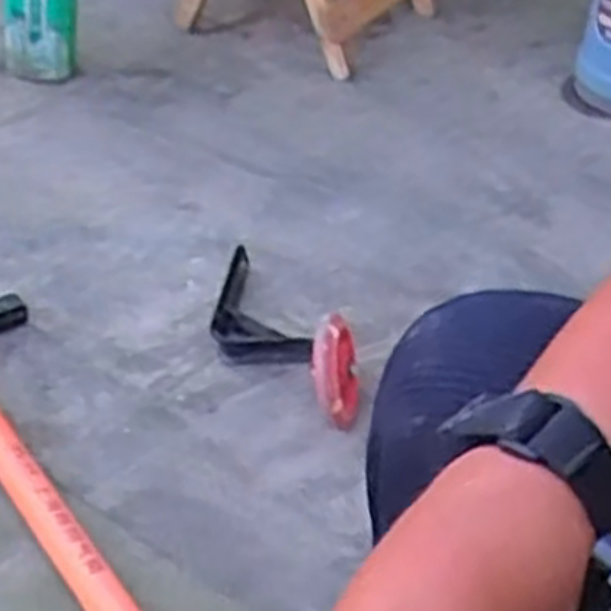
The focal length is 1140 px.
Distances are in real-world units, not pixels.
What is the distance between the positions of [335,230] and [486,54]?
1.438 feet

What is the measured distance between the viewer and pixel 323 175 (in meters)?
1.414

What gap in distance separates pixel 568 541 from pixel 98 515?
73.1 cm

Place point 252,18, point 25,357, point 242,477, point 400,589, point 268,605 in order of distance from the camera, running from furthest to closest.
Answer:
point 252,18 → point 25,357 → point 242,477 → point 268,605 → point 400,589

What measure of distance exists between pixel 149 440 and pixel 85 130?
58.4cm

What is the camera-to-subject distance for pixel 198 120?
1.509 metres

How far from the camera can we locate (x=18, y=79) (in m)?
1.583

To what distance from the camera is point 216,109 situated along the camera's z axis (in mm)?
1526

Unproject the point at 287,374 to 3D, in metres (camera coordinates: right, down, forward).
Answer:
(-0.018, 0.069, 1.138)

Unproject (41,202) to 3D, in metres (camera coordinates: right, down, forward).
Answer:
(-0.318, -0.124, 1.373)

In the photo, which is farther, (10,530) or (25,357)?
(25,357)

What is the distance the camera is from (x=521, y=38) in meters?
1.642

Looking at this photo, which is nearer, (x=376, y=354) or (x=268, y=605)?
(x=268, y=605)

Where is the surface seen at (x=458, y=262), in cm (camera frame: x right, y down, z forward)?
(17.7, -4.9, 131.4)

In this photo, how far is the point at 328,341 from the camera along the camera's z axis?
102.9 centimetres

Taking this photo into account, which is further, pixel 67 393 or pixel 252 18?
pixel 252 18

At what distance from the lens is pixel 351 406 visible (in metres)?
1.088

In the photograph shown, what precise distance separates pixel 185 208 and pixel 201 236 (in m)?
0.064

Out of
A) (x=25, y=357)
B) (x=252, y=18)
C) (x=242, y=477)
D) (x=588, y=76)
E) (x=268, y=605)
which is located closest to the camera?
(x=268, y=605)

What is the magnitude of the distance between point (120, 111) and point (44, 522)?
28.64 inches

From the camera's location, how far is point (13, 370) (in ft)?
3.705

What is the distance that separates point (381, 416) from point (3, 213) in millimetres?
961

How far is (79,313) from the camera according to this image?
1210 mm
